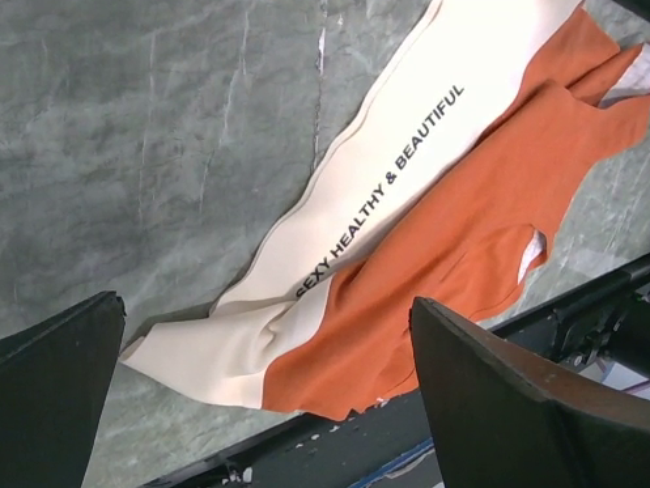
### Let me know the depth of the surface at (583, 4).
approx. 28.8 centimetres

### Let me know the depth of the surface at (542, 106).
approx. 28.1 centimetres

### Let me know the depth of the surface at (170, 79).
approx. 16.3 centimetres

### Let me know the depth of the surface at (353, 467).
approx. 32.3 centimetres

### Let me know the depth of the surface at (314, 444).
approx. 28.9 centimetres

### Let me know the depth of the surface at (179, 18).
approx. 15.8 centimetres

